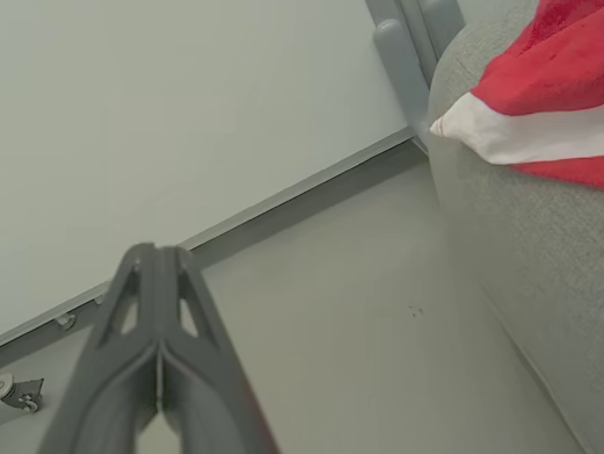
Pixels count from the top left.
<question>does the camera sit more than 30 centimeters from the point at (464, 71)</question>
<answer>yep</answer>
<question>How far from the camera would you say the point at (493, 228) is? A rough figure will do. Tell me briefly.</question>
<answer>The estimated depth of the point at (493, 228) from the camera is 42 centimeters.</answer>
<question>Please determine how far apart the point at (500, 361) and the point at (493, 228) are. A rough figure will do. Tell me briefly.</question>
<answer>The distance of the point at (500, 361) from the point at (493, 228) is about 27 centimeters.</answer>
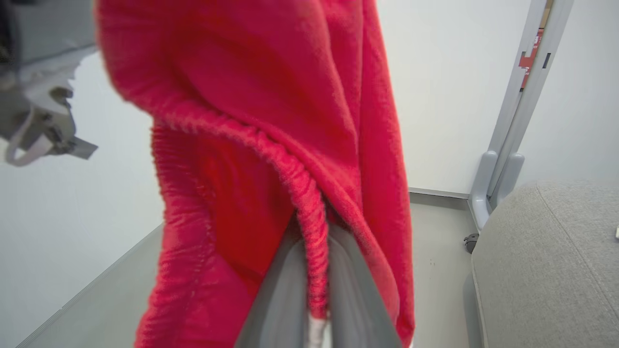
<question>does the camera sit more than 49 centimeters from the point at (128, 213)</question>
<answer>yep</answer>
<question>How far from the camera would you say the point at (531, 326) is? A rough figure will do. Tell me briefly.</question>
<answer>The estimated depth of the point at (531, 326) from the camera is 27 centimeters.</answer>
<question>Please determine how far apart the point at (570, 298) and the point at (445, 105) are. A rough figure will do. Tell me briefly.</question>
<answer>The distance of the point at (570, 298) from the point at (445, 105) is about 54 centimeters.</answer>
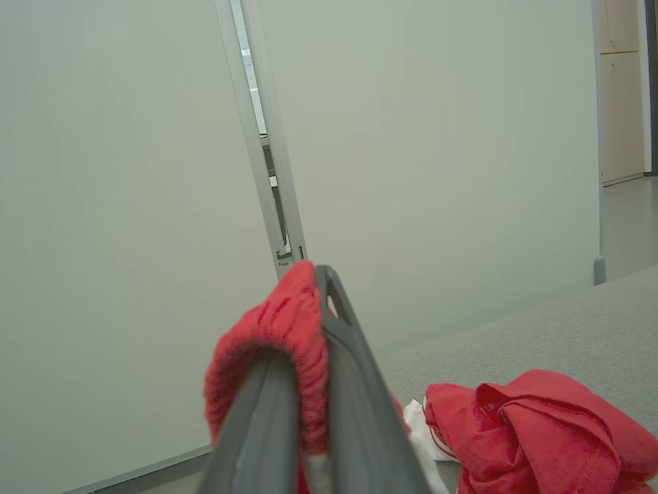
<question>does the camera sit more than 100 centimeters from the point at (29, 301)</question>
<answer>nope</answer>
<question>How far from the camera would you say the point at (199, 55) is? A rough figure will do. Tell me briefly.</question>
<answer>The estimated depth of the point at (199, 55) from the camera is 66 centimeters.</answer>
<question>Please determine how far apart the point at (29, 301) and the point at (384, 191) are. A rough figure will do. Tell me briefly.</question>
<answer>The distance of the point at (29, 301) from the point at (384, 191) is about 81 centimeters.</answer>
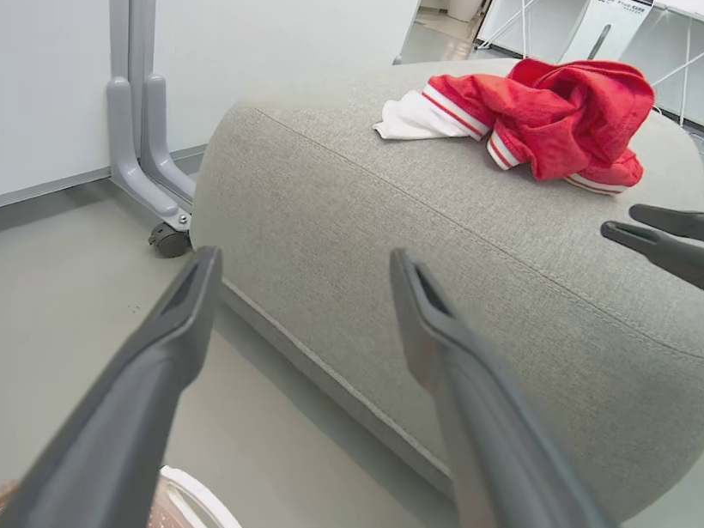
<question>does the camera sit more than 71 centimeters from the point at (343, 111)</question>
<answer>nope</answer>
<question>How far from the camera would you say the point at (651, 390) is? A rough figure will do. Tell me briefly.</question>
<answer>The estimated depth of the point at (651, 390) from the camera is 33 centimeters.</answer>
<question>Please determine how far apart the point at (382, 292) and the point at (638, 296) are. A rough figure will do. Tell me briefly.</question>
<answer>The distance of the point at (382, 292) from the point at (638, 296) is about 19 centimeters.</answer>
